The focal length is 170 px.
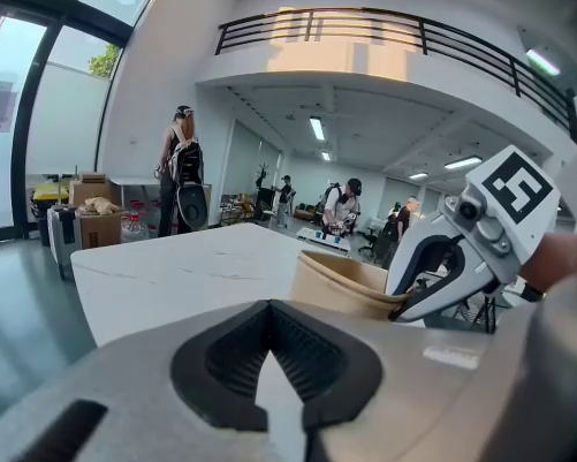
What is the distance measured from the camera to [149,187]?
5.436 ft

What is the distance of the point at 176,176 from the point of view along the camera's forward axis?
1342 mm

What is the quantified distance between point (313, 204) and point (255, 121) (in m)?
2.751

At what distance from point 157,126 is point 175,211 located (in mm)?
1327

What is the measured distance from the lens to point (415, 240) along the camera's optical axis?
0.522ft

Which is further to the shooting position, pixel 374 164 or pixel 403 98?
pixel 374 164

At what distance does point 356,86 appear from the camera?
1980 mm

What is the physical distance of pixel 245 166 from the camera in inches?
163.83

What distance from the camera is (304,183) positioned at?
16.082 ft

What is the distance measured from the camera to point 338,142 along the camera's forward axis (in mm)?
4427

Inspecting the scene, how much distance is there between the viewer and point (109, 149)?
1244mm

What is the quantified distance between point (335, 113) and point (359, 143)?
182.6cm

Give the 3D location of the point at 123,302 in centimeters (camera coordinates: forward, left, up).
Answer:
(18.7, 24.5, -11.7)

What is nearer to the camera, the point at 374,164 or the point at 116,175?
the point at 116,175

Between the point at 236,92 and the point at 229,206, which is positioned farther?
the point at 229,206

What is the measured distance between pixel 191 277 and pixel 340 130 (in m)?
4.548

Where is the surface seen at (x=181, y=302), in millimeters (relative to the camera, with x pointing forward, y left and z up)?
(244, 172, -122)
